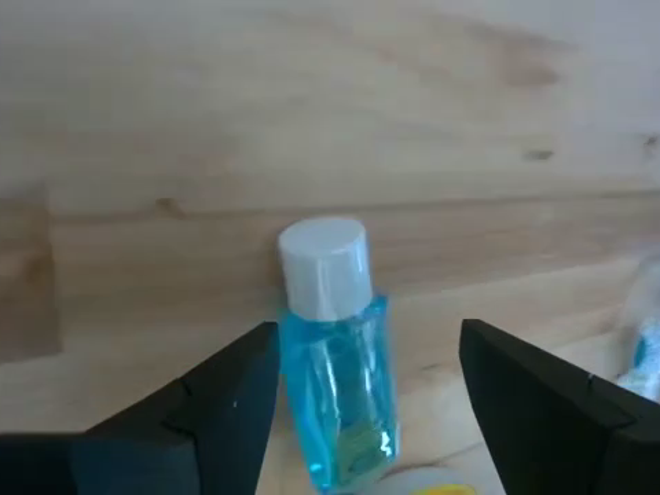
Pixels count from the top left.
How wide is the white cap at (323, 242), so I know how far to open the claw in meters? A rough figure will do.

0.02

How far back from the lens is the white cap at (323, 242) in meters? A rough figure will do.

0.11

